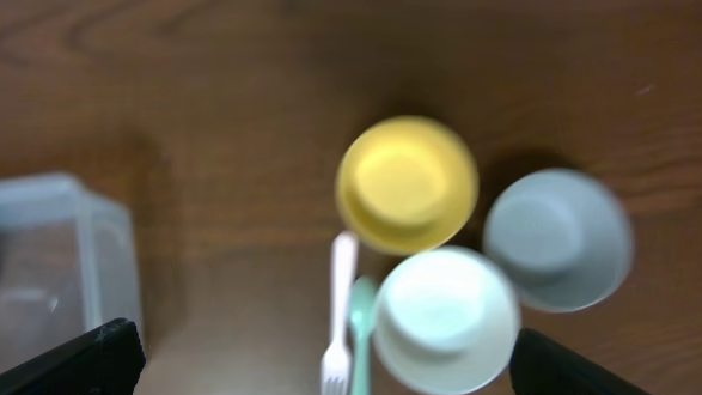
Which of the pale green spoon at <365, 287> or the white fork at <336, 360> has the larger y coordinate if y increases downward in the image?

the white fork

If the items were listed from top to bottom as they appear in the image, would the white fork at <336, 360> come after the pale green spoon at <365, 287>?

yes

